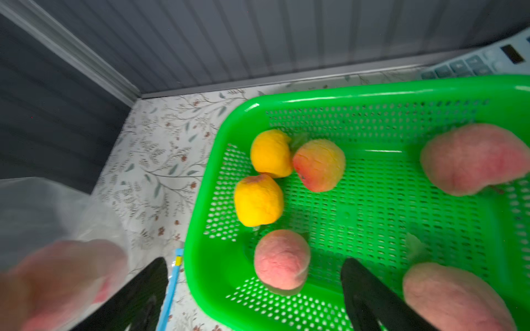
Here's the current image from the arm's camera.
**Question:** I need to center on the basket at pixel x=379, y=121. Shift left or right?
**Answer:** Right.

**Question:** In gripper-forward terms, how far away is the basket at pixel x=379, y=121 from the tips? Round it.
**Answer:** 7 inches.

**Question:** In camera terms, does the TCP go up or down to point at the basket at pixel x=379, y=121?
**Answer:** Up.

**Question:** Is the fingertip distance to the peach at pixel x=319, y=160 shorter than 8 inches?
**Answer:** Yes.

